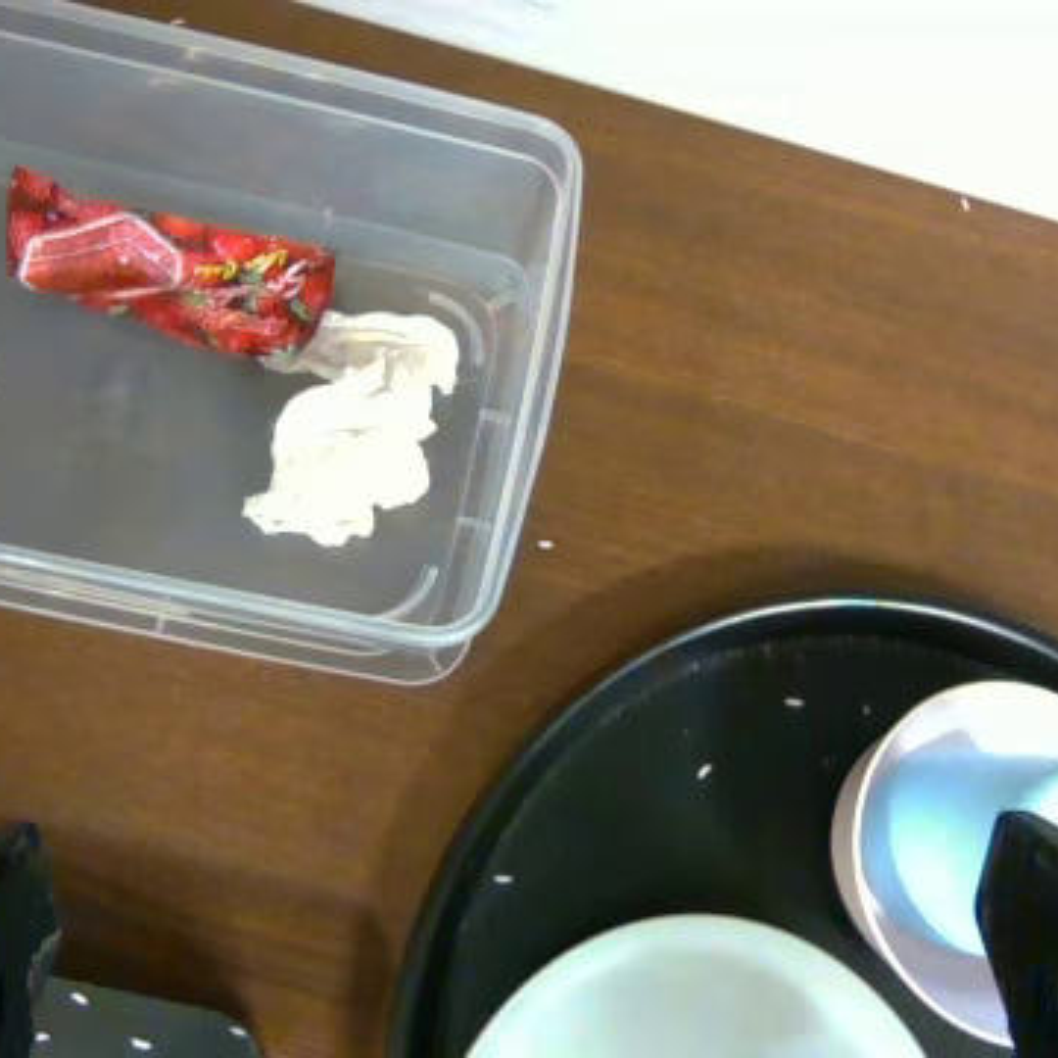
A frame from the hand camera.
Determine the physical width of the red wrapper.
Approximately 0.045 m
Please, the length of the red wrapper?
Approximately 0.133 m
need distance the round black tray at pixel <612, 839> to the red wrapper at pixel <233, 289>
Approximately 0.261 m
